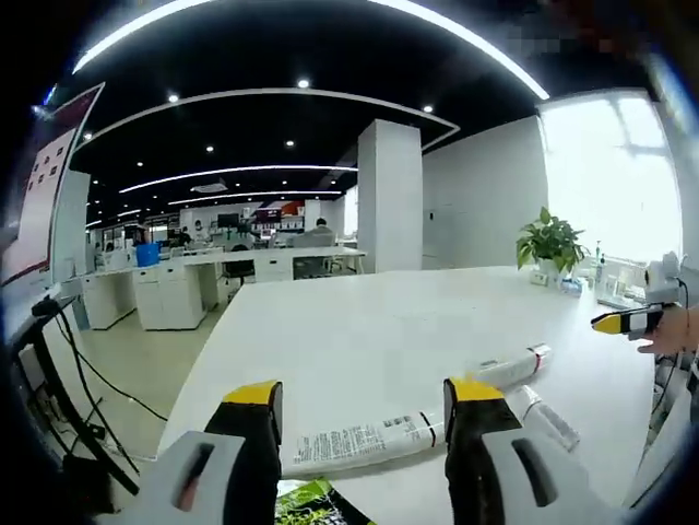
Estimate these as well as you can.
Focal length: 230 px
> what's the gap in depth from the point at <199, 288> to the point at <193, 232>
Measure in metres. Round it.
1.9
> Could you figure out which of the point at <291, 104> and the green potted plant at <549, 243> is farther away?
point at <291, 104>
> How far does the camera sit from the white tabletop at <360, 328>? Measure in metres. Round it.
0.5
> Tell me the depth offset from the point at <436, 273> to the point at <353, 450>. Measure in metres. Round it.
-1.0
